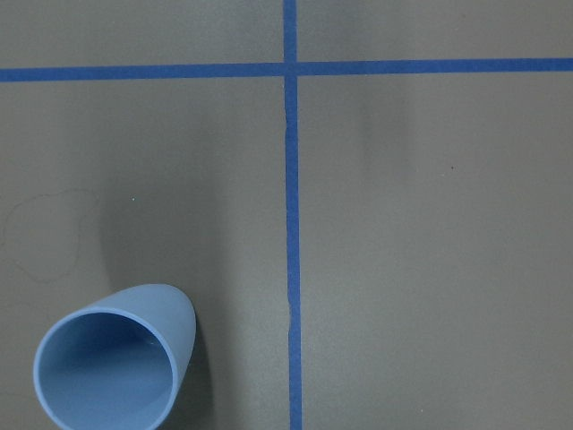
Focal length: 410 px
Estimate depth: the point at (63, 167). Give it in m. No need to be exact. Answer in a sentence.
Relative to the camera, the point at (63, 167) sits at a depth of 0.33 m.
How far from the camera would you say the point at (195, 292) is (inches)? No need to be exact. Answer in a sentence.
The point at (195, 292) sits 13 in from the camera.
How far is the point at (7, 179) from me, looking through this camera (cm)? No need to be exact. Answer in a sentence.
The depth of the point at (7, 179) is 33 cm.
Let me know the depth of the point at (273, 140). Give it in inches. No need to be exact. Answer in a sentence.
The camera is separated from the point at (273, 140) by 13 in.
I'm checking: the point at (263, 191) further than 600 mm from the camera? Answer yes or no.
No.
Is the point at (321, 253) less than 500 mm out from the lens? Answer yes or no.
Yes.
